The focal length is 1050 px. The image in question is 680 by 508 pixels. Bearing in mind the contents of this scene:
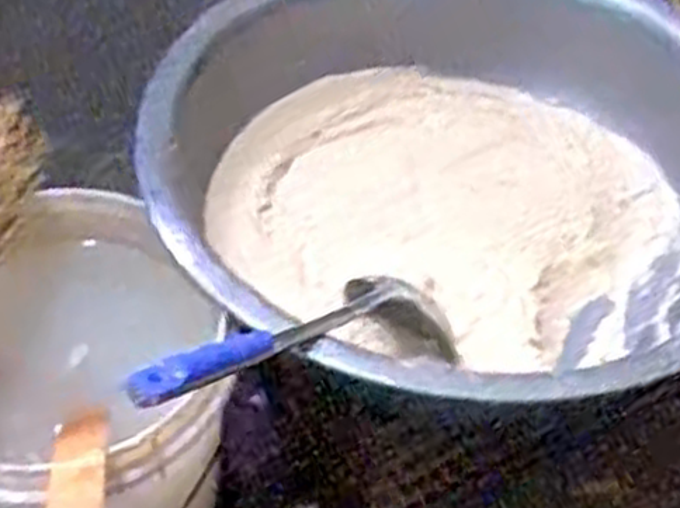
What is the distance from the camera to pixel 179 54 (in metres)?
0.927

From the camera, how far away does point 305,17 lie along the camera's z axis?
3.451ft

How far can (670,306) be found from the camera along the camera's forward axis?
928 mm

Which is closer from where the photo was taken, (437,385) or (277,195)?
(437,385)

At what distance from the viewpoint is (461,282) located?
0.911 metres

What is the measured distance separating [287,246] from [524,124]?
29.2cm

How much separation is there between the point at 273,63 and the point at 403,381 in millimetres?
464

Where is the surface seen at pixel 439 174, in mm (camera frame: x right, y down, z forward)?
(94, -75, 1000)

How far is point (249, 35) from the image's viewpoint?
1.010 meters

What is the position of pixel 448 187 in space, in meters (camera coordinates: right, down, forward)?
(0.102, -0.063, 0.992)

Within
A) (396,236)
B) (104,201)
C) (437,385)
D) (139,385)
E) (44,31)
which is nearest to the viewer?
(139,385)

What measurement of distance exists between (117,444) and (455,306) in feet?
1.079

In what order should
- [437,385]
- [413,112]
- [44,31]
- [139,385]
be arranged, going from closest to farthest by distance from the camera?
[139,385], [437,385], [413,112], [44,31]

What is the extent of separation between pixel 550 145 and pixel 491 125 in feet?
0.199

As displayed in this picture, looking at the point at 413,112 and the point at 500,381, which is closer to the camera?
the point at 500,381

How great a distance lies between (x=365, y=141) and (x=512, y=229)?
0.169 metres

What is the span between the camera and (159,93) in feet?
2.945

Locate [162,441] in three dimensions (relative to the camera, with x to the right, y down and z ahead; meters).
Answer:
(-0.118, 0.124, 0.691)

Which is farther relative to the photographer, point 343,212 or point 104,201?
point 343,212

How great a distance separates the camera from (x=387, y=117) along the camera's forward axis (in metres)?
1.040

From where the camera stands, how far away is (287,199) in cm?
95.6

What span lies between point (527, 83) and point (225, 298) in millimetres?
573

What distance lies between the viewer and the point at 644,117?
3.946 ft
